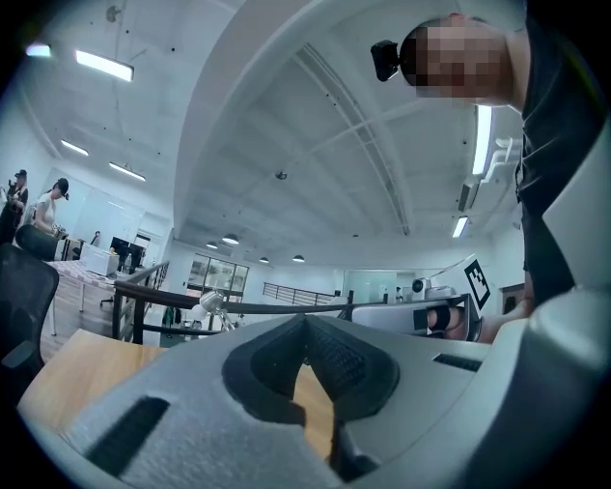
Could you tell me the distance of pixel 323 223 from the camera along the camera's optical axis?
5476 millimetres

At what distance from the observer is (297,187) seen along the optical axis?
371.2 centimetres

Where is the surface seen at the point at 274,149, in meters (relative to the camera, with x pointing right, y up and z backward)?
(-0.622, 1.924, -2.605)

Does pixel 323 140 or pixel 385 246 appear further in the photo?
pixel 385 246

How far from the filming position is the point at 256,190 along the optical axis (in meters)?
4.031

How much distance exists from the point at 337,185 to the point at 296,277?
5.294 meters

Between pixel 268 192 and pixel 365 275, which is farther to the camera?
pixel 365 275

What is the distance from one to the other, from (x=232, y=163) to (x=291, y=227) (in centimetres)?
354.5

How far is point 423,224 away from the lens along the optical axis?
409.8cm

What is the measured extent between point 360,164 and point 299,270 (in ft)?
19.116

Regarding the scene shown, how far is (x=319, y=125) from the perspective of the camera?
2006mm

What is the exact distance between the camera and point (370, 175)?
2882mm

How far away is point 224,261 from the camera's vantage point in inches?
282.21

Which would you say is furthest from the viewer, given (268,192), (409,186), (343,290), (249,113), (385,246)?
(343,290)

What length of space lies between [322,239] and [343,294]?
8.988 feet

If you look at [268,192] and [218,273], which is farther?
[218,273]

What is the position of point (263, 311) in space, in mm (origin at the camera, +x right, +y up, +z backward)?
(-388, -616, -1239)

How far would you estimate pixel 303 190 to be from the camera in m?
3.791

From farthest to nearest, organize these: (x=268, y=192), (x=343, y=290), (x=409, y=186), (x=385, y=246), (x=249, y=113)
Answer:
1. (x=343, y=290)
2. (x=385, y=246)
3. (x=268, y=192)
4. (x=409, y=186)
5. (x=249, y=113)

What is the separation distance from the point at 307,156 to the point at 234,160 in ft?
5.739

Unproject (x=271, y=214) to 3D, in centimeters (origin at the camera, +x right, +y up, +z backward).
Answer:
(-125.6, 113.4, -528.1)

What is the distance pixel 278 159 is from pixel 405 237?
16.445 feet

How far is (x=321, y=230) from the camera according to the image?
19.915 ft
